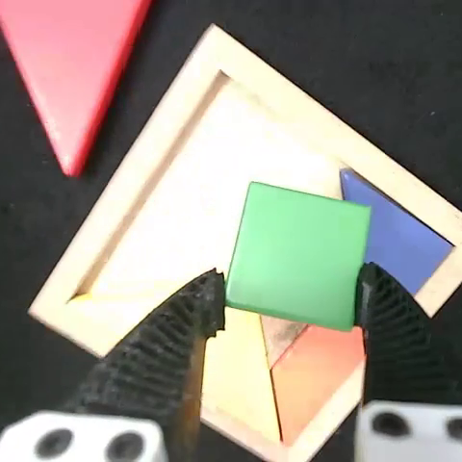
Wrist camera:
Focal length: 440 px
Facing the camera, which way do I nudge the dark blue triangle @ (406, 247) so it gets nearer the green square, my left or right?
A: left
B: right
B
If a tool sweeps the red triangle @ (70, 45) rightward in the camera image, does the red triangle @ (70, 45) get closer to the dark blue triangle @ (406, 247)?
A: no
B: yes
B
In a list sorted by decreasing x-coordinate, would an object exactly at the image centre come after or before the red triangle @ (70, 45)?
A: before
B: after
A
